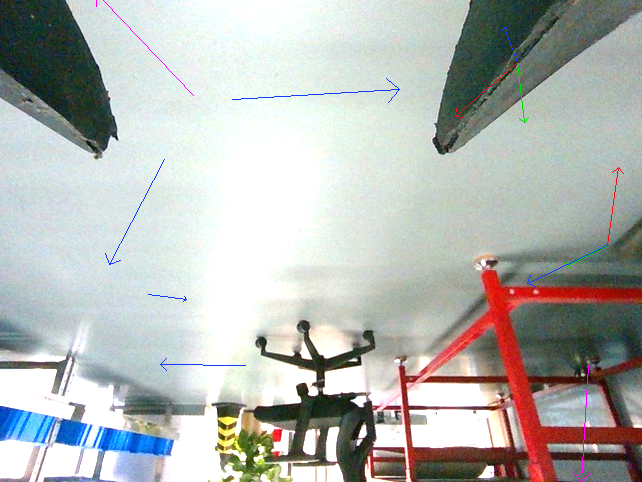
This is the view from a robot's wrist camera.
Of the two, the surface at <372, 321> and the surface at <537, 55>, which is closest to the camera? surface at <537, 55>
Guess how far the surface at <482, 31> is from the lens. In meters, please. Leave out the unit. 0.082
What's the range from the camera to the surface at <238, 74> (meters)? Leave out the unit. 0.764
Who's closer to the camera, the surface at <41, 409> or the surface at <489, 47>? surface at <489, 47>
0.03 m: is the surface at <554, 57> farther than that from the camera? yes
